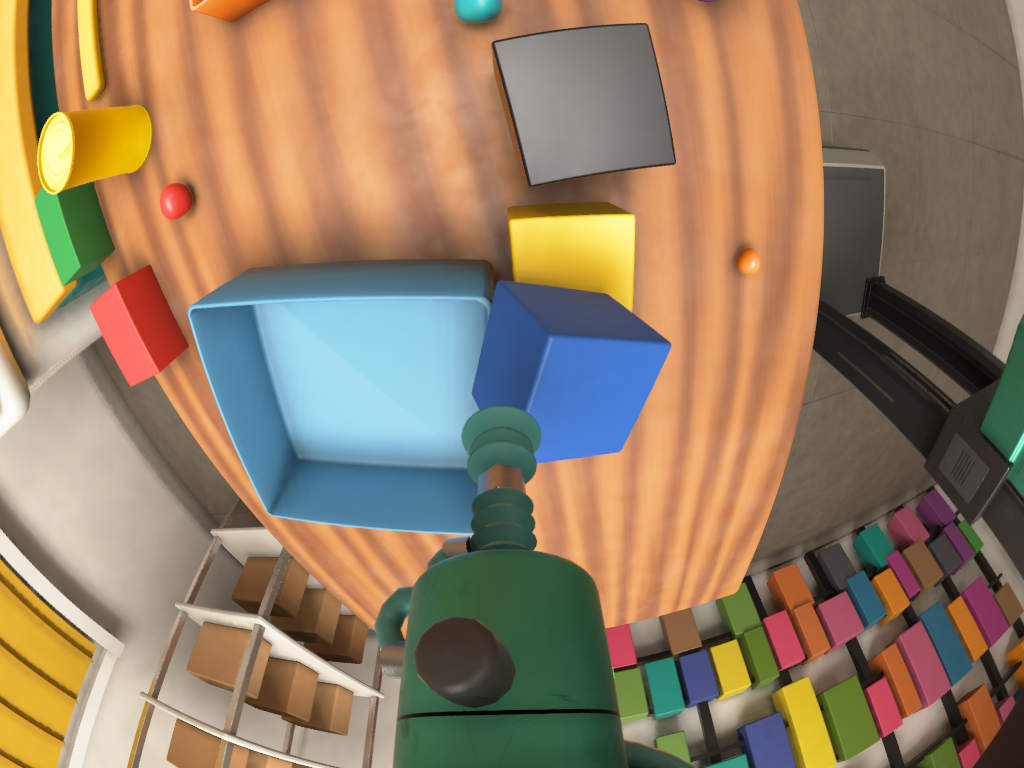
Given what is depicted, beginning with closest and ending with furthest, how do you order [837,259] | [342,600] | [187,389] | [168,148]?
[168,148], [187,389], [342,600], [837,259]

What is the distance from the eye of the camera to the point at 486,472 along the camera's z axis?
0.10m

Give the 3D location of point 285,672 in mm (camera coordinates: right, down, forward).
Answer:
(-828, 1055, 1022)

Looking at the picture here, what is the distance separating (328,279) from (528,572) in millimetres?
221

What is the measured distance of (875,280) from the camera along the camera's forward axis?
2.813ft

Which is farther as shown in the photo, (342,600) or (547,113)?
(342,600)

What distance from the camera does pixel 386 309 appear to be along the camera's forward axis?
0.28 m

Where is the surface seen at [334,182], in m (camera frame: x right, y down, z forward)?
(-0.123, -0.139, 0.233)

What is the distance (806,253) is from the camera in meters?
0.26

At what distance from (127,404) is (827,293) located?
2.91 meters

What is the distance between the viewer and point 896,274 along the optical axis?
1092 mm

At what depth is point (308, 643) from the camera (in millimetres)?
1419

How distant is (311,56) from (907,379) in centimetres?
101.8

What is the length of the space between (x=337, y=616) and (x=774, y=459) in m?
1.72

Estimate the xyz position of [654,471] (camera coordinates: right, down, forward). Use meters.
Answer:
(0.147, 0.090, 0.388)

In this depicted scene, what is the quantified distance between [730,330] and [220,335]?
0.40m

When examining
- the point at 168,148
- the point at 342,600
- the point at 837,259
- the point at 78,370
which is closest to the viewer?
the point at 168,148

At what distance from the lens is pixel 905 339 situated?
2.464ft

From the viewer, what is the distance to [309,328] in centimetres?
28.8

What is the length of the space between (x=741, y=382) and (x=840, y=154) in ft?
3.34

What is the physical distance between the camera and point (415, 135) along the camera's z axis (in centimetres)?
22.0

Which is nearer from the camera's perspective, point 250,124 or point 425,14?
point 425,14
